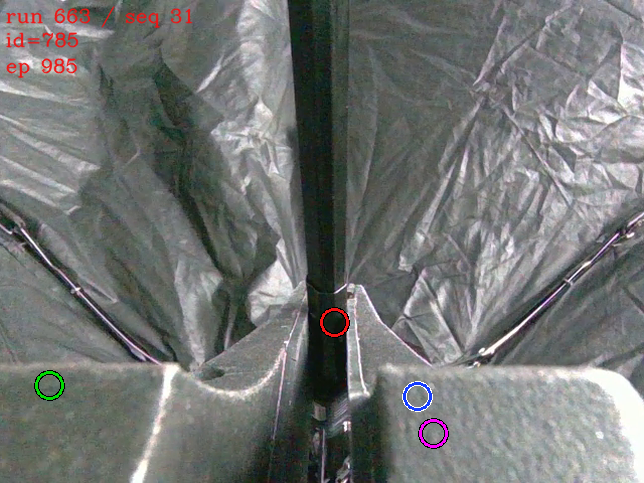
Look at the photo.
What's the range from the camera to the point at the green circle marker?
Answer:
About 3.5 centimeters.
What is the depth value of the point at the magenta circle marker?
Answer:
About 3.1 centimeters.
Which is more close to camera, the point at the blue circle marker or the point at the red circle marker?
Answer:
The point at the blue circle marker.
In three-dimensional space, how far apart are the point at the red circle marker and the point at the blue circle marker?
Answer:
About 8.2 centimeters.
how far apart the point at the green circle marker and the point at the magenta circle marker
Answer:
About 2.9 centimeters.
